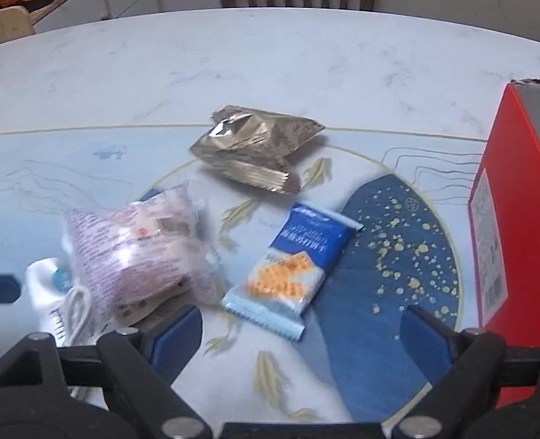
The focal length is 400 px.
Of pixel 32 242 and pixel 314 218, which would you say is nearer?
pixel 314 218

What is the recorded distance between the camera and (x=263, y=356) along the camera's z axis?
0.221 m

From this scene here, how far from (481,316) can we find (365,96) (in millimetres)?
249

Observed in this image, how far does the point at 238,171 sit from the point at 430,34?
1.219 ft

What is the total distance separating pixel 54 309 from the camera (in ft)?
0.730

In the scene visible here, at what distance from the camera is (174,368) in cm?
10.8

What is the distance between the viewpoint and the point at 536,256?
0.152 m

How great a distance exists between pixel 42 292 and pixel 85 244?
6.0 cm

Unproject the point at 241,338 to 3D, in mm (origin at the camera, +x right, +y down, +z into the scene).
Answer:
(-17, 70, 229)

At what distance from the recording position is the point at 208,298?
0.232 meters

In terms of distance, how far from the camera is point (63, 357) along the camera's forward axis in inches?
3.23

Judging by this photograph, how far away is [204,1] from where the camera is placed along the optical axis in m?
1.143

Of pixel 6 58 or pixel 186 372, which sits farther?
pixel 6 58

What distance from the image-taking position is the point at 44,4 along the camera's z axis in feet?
2.166

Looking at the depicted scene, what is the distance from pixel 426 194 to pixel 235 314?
6.61 inches

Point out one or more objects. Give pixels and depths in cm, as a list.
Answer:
- table [257,65]: 43.4 cm
- foil bag [252,151]: 27.8 cm
- cracker packet [290,269]: 24.0 cm
- box [524,238]: 16.9 cm

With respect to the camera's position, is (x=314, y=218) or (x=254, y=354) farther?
(x=314, y=218)

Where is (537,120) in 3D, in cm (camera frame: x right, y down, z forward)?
(16.9, -6.3, 21.0)
